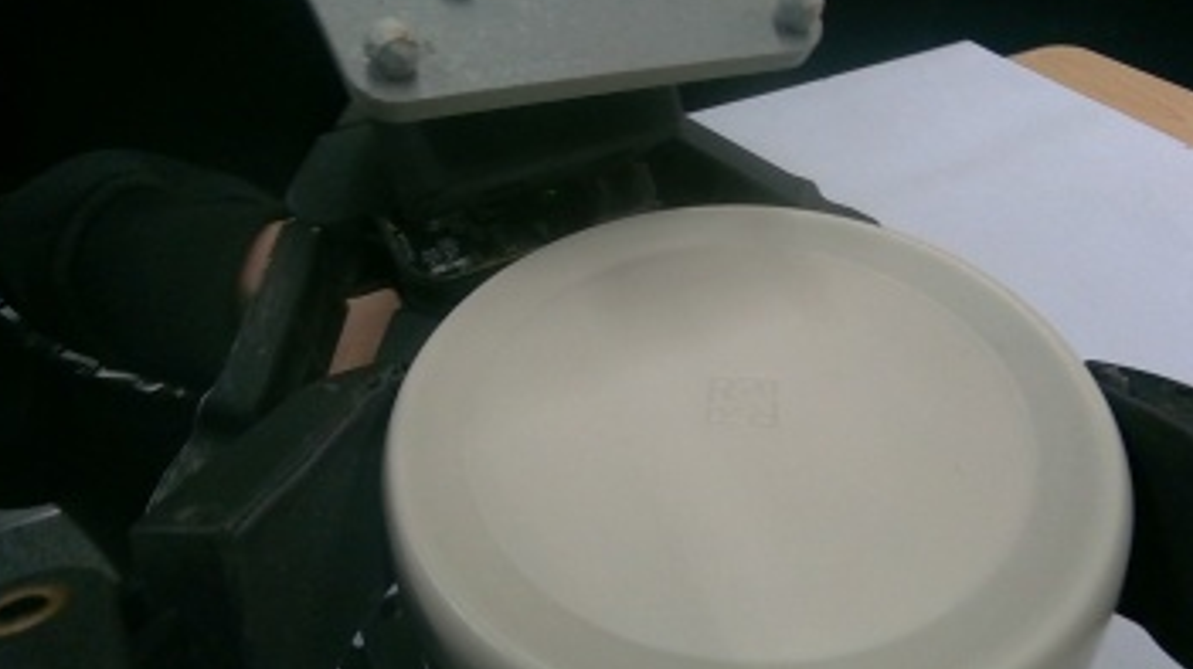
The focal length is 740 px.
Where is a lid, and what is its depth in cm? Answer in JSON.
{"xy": [756, 490], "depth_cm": 7.3}
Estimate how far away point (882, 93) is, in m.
0.512
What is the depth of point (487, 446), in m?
0.076
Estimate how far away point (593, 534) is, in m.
0.070
